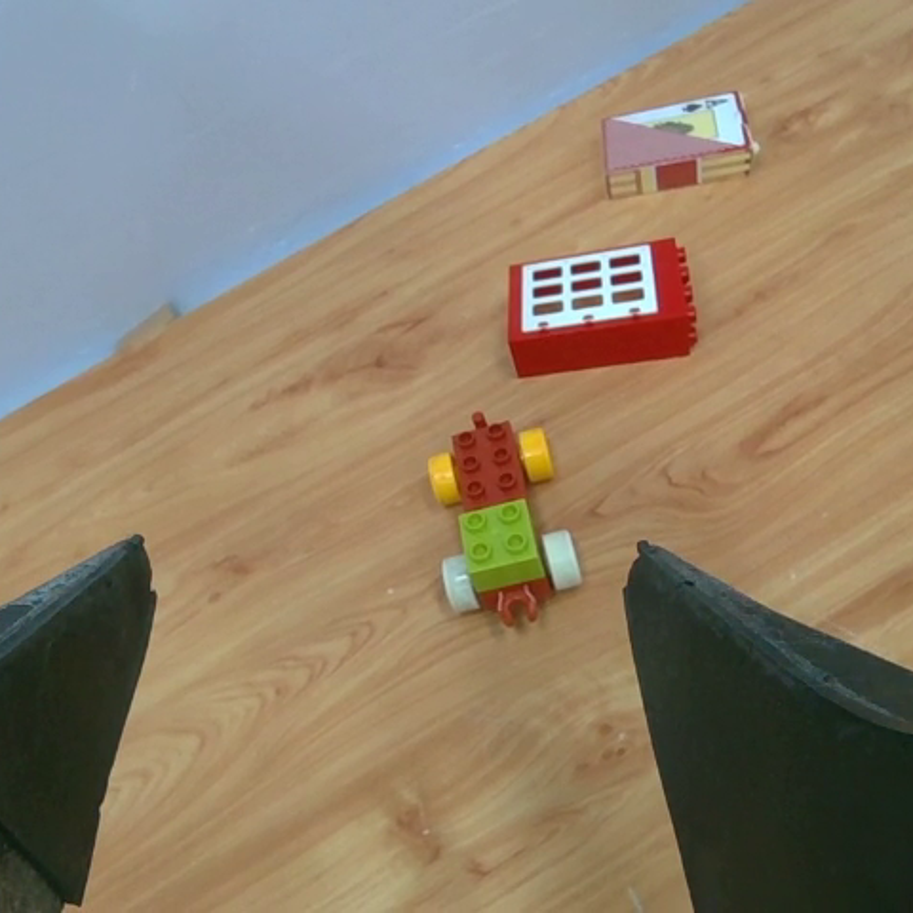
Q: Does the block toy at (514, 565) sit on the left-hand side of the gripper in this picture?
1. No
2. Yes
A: 1
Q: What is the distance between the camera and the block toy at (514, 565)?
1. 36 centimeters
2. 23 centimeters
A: 1
